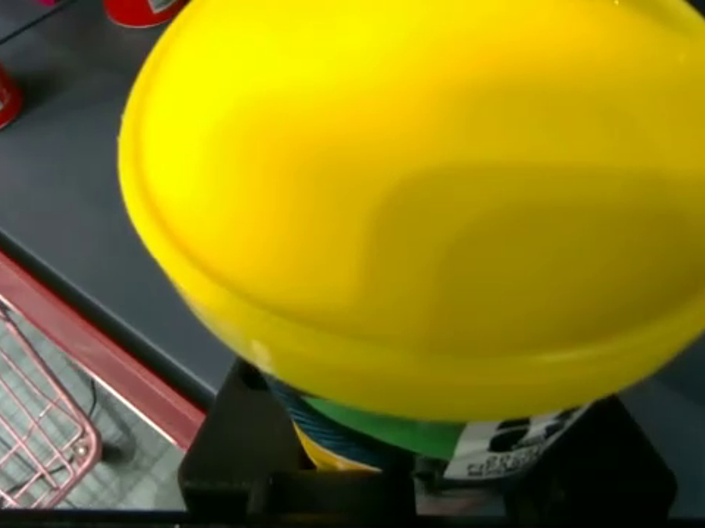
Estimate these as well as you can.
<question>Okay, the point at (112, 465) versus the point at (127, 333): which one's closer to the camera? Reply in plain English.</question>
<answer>The point at (127, 333) is nearer the lens.</answer>
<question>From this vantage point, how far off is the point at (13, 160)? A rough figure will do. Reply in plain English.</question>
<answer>About 33 cm from the camera.</answer>
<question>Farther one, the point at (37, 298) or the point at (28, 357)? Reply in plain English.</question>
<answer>Looks like the point at (28, 357).</answer>
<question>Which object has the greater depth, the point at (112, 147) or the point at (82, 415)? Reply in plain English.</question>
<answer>I think the point at (82, 415).</answer>
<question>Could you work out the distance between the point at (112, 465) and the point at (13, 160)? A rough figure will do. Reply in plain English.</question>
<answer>99 cm</answer>
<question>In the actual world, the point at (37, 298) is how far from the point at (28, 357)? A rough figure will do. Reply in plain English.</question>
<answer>Best guess: 111 cm.</answer>
